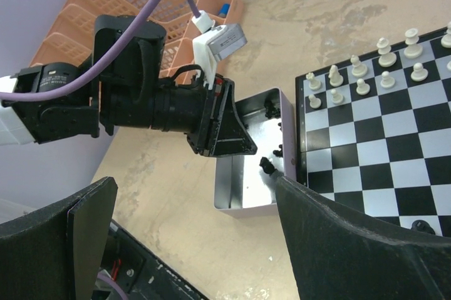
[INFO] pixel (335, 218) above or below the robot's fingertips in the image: below
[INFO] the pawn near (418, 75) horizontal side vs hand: right
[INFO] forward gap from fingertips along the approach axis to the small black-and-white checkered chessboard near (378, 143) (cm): 14
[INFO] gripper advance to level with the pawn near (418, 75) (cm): 20
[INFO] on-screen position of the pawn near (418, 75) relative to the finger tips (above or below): above
